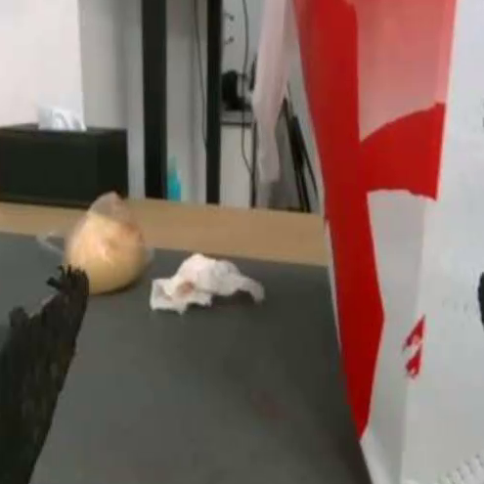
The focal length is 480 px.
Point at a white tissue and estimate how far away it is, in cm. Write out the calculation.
Pixel: (203, 276)
Edge pixels: (151, 289), (242, 275)
Apparent size = √((242 - 151)² + (289 - 275)²) = 92 px
True size ≈ 9.5 cm
Depth = focal length · true size / apparent size = 480 · 9.5 / 92 = 49.6 cm
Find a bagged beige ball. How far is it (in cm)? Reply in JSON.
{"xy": [106, 246], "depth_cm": 49.0}
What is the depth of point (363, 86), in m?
0.226
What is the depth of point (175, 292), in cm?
47.9
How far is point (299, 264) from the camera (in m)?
0.601
